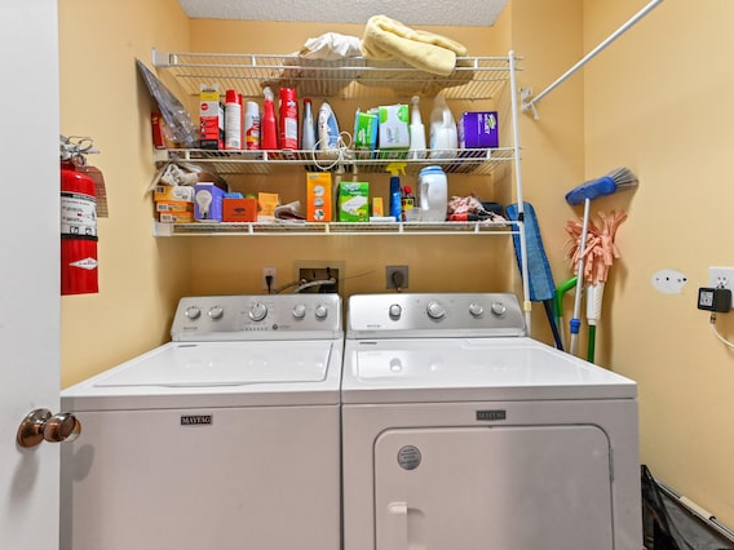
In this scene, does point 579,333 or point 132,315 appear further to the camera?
point 579,333

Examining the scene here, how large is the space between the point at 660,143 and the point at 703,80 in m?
0.22

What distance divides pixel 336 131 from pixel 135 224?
92 centimetres

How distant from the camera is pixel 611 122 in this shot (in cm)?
156

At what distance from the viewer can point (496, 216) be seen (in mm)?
1617

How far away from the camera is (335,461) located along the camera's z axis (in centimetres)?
84

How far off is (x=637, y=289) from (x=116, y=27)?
7.24 feet

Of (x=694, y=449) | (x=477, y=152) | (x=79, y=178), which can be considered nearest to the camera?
(x=79, y=178)

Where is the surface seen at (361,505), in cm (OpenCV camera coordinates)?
(-2, 57, 83)

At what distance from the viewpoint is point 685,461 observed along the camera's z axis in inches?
48.5

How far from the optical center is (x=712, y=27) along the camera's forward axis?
114 centimetres

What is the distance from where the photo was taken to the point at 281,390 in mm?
844

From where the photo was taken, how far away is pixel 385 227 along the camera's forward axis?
1.56 m

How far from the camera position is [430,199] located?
155 centimetres

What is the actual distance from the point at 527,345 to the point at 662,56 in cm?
121

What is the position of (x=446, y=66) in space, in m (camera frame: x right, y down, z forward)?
(0.34, -0.90, 1.47)

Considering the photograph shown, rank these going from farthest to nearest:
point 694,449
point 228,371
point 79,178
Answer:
point 694,449, point 228,371, point 79,178

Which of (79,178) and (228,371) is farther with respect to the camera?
(228,371)

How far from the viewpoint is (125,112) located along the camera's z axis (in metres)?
1.21

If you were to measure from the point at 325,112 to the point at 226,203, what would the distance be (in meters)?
0.60

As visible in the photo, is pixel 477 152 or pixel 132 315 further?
pixel 477 152

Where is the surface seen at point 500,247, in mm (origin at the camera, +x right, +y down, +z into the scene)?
(707, -148, 1823)

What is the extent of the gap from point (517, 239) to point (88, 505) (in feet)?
5.84
